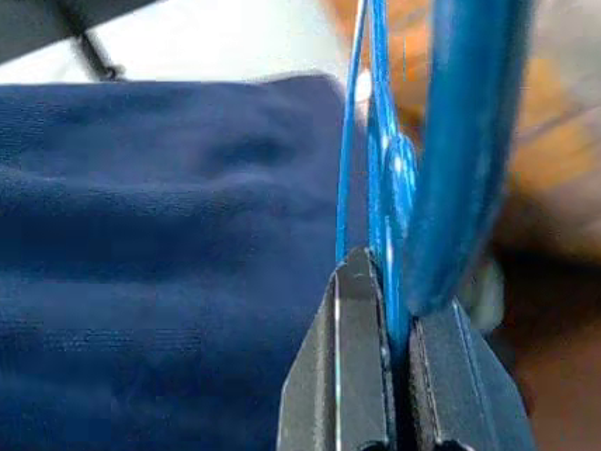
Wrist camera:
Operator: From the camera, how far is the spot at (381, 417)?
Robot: about 0.07 meters
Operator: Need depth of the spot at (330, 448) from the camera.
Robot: about 0.07 meters
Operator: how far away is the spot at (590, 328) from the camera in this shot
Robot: about 0.37 meters
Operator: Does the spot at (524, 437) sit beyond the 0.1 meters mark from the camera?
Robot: no
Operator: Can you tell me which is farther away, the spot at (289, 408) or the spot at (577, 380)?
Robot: the spot at (577, 380)
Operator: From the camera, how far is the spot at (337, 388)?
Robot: about 0.07 meters
